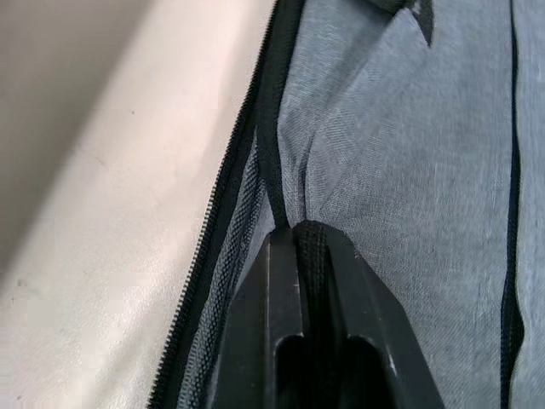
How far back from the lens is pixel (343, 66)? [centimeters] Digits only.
12

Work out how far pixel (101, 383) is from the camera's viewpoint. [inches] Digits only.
4

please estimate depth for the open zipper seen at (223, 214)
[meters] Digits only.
0.11

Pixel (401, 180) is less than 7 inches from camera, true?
yes

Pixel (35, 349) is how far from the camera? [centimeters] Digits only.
10

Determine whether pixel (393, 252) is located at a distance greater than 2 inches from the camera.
yes

